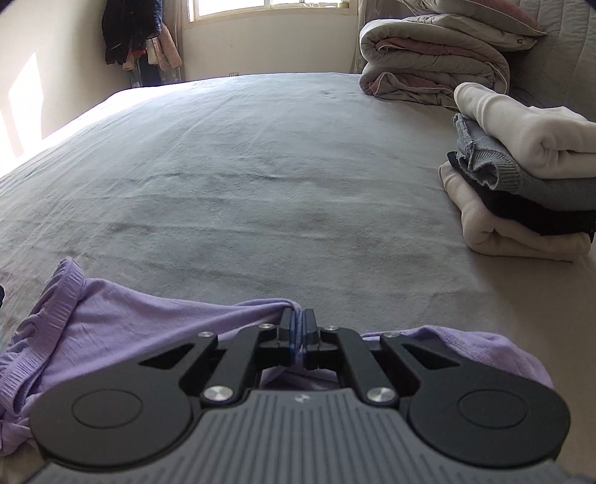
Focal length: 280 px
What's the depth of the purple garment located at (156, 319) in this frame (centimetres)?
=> Approximately 17.1 centimetres
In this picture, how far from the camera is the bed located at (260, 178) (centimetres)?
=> Approximately 36.2 centimetres
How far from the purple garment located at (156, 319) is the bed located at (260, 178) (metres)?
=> Approximately 0.243 metres
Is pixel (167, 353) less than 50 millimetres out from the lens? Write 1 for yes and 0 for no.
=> 0
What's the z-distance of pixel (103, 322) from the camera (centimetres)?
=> Approximately 16.7 centimetres
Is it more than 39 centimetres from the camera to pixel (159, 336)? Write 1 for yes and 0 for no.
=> 0
